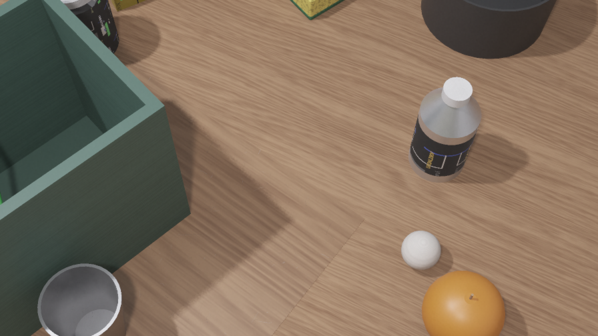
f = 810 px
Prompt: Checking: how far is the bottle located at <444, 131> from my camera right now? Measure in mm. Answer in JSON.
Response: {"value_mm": 855}

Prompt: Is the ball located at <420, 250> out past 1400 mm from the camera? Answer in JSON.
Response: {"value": false}

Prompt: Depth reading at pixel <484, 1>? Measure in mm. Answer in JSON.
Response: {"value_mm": 1076}

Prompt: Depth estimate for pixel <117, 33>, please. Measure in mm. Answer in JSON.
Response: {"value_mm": 1032}

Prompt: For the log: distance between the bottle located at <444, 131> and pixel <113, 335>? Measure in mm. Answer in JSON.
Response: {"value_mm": 398}

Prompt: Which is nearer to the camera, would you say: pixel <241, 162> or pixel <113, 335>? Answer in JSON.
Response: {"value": "pixel <113, 335>"}

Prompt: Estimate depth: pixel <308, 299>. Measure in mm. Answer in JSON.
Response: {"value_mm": 871}

